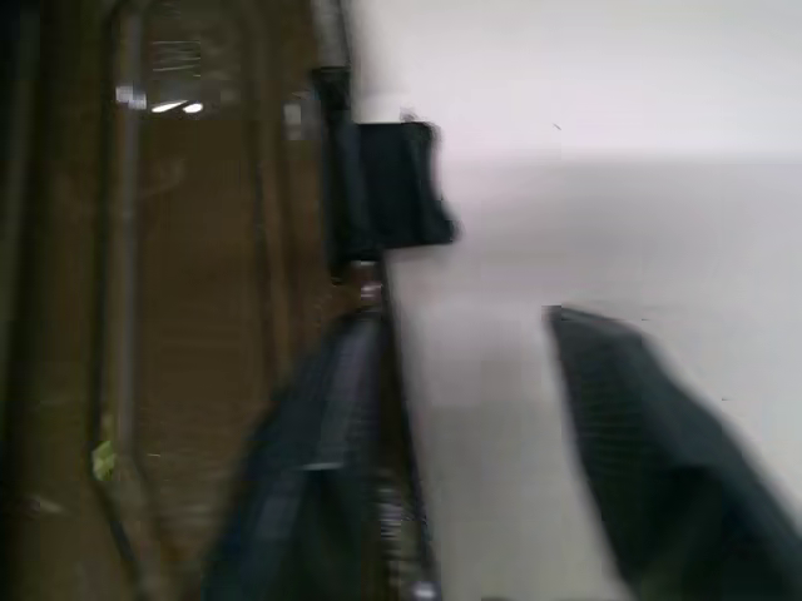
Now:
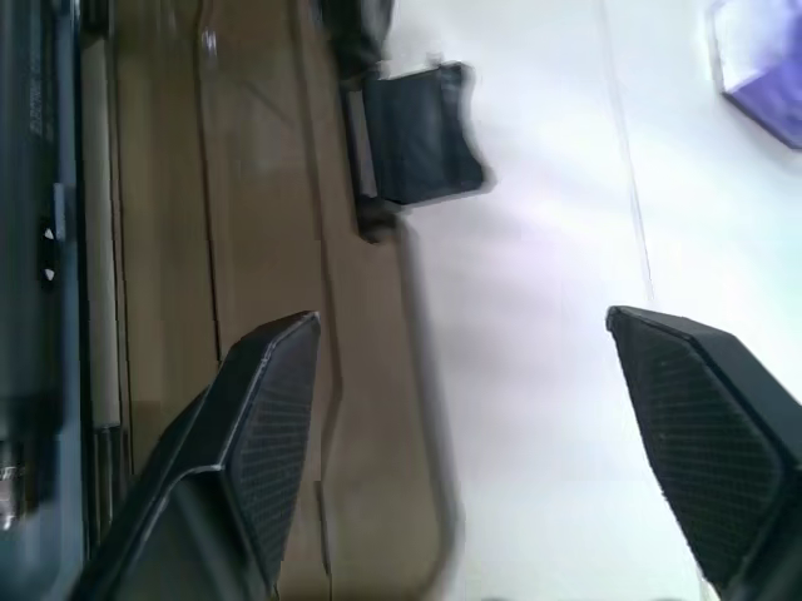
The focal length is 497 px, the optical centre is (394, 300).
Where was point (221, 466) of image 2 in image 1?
on the gripper
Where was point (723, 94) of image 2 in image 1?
out of view
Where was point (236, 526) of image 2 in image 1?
on the gripper
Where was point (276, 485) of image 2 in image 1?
on the gripper
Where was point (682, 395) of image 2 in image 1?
on the gripper
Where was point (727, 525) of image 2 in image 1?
on the gripper
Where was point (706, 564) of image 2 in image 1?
on the gripper
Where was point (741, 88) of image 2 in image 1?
out of view
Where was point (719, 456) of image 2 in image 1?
on the gripper
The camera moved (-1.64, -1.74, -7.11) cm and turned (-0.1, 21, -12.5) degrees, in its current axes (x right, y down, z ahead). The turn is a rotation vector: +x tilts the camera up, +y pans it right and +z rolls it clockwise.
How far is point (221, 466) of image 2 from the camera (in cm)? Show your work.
Same point in image 1: it moves with the camera, so can't triangulate
Depth by eye: about 5.8 cm
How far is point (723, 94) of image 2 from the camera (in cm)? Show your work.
Same point in image 1: out of view, so can't triangulate
Depth by eye: about 42.1 cm
